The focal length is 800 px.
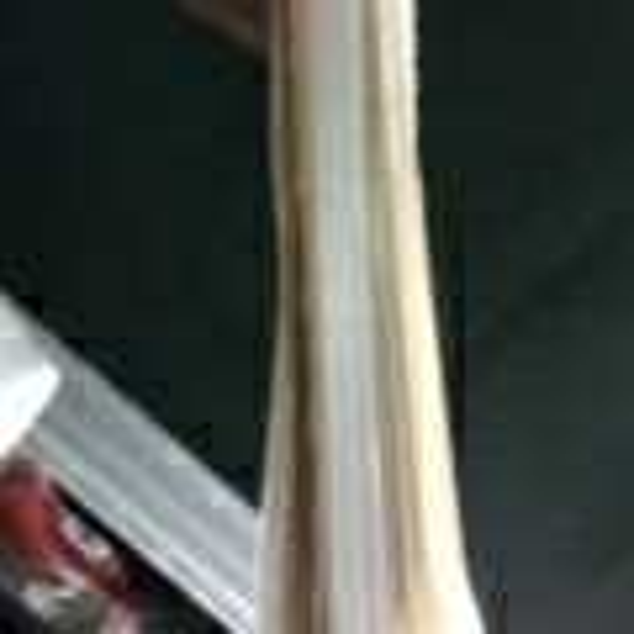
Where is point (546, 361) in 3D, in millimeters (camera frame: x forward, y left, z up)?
(522, -133, -13)

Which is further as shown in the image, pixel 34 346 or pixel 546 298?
pixel 546 298

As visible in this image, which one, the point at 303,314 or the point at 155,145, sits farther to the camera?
the point at 155,145

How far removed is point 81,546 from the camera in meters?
1.618

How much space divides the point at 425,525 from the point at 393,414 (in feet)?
0.040

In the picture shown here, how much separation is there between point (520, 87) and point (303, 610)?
42.1 centimetres

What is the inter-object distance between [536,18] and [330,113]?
0.411m

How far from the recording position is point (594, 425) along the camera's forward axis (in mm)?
535

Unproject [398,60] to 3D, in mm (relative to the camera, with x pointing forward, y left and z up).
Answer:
(70, -5, 25)

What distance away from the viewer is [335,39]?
67 mm

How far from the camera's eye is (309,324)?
0.073 metres

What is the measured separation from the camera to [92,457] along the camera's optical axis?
0.408 meters

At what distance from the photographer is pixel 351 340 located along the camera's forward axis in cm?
7.3

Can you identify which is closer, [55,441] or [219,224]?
[55,441]

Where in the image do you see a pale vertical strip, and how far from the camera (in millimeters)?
(351, 330), 72 millimeters

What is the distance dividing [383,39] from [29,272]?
1.984 feet

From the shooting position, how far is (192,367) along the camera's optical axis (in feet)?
2.014

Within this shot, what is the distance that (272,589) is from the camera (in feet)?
0.269
